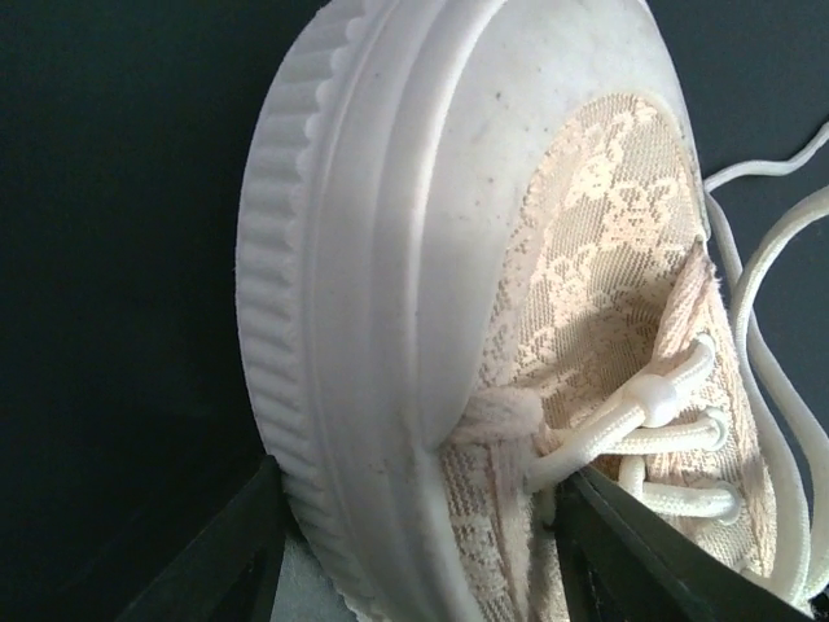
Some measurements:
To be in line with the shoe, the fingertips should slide 0.8 centimeters to the right.
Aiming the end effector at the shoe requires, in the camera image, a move up.
